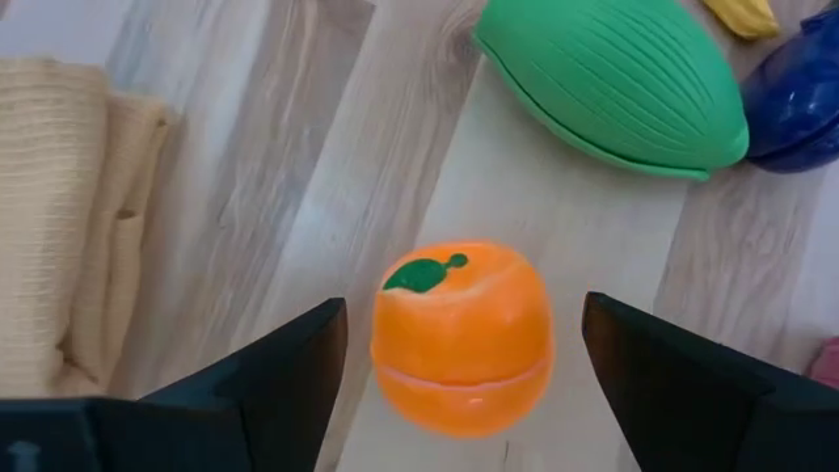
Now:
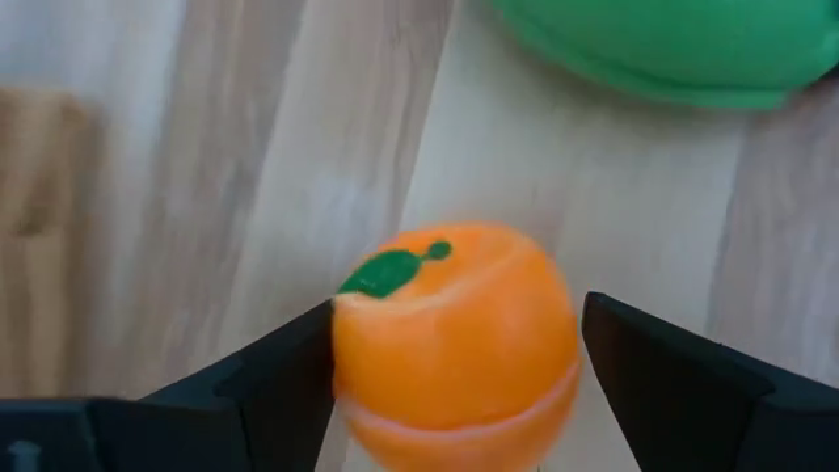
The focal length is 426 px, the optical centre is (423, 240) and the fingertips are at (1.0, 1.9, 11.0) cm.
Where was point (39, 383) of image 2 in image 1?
[115, 337]
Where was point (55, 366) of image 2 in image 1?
[125, 325]
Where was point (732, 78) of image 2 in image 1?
[669, 156]
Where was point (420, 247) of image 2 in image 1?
[442, 257]
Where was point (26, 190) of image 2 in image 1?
[128, 183]
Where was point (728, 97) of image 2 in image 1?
[667, 168]
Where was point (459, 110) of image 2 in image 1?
[471, 155]
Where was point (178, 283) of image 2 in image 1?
[230, 267]
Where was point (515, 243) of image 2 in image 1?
[514, 258]
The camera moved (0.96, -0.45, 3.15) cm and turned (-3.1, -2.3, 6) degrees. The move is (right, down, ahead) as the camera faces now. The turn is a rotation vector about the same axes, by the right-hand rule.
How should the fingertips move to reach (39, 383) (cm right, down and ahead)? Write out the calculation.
Match in image 1: (115, 337)
Lens distortion: small
Corrected for the turn = (115, 337) rotated by (3.1, 2.3, -6) degrees = (154, 340)
Disparity in x = 154 - 39 = 115 px
Pixels from centre = 154 - 423 = -269 px
Depth = (focal length * move right - pixels from centre * move ahead) / disparity = (426 * 0.96 - (-269) * 3.15) / 115 = (408.96 - (-847.35)) / 115 = 1256.31 / 115 = 10.9 cm
Right of the camera = (x - centre x) * depth / focal length = (39 - 423) * 10.9 / 426 = -9.8 cm
Down from the camera = (y - centre y) * depth / focal length = (383 - 240) * 10.9 / 426 = 3.7 cm
Offset = (right, down, depth) - fingertips = (-9.8, 3.7, 10.9) - (1.0, 1.9, 11.0) = (-10.8, 1.8, -0.1) cm
Would closing now pinch that exact spot? no
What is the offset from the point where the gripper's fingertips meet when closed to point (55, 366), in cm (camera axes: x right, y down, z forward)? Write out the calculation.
Match in image 1: (125, 325)
Lens distortion: small
Corrected for the turn = (125, 325) rotated by (3.1, 2.3, -6) degrees = (162, 328)
Disparity in x = 162 - 55 = 107 px
Pixels from centre = 162 - 423 = -261 px
Depth = (focal length * move right - pixels from centre * move ahead) / disparity = (426 * 0.96 - (-261) * 3.15) / 107 = (408.96 - (-822.15)) / 107 = 1231.11 / 107 = 11.5 cm
Right of the camera ≈ -10.1 cm
Down from the camera ≈ 3.4 cm
Offset = (right, down, depth) - fingertips = (-10.1, 3.4, 11.5) - (1.0, 1.9, 11.0) = (-11.1, 1.5, 0.5) cm
Would closing now pinch that exact spot? no
